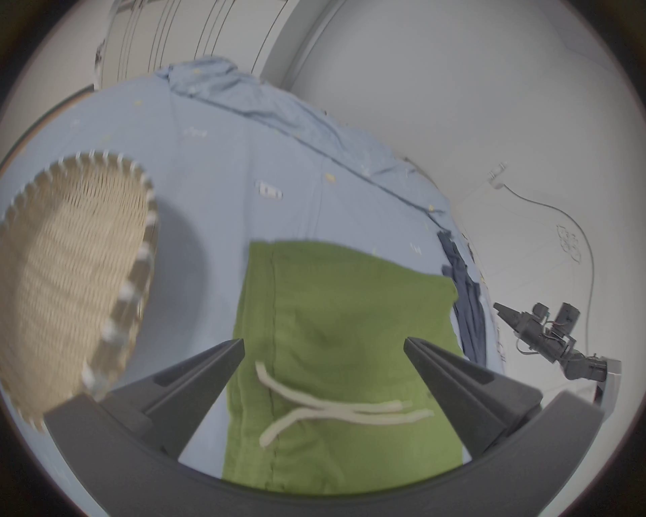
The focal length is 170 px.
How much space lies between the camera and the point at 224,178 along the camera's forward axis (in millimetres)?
244

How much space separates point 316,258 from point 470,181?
58.68 inches

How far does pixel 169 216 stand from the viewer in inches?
6.72

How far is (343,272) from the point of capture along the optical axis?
23.8cm

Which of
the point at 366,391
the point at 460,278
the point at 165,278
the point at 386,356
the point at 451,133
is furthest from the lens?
the point at 451,133

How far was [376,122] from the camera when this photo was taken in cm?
114.4

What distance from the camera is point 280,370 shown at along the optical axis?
0.138 metres

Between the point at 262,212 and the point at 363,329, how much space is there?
0.714 ft

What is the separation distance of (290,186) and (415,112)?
146.8cm

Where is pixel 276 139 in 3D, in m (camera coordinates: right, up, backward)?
(-0.119, 0.302, -0.384)

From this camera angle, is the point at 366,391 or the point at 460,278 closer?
the point at 366,391

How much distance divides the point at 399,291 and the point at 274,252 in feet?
0.689

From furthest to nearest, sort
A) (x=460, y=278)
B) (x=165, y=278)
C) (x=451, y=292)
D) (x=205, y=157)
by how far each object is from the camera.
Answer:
(x=460, y=278)
(x=451, y=292)
(x=205, y=157)
(x=165, y=278)

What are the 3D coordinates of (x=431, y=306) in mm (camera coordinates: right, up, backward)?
(228, -101, -322)

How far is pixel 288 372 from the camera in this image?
0.140m

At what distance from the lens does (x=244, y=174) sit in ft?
0.888

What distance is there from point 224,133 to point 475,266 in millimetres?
1258

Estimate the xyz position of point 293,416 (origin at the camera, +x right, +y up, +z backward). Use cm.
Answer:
(-2.6, -14.4, -12.2)

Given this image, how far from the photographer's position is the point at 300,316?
0.168 m

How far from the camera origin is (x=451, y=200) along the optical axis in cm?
112.5

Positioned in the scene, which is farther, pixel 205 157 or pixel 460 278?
pixel 460 278

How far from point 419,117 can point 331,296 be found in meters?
1.636

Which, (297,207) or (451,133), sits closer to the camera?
(297,207)
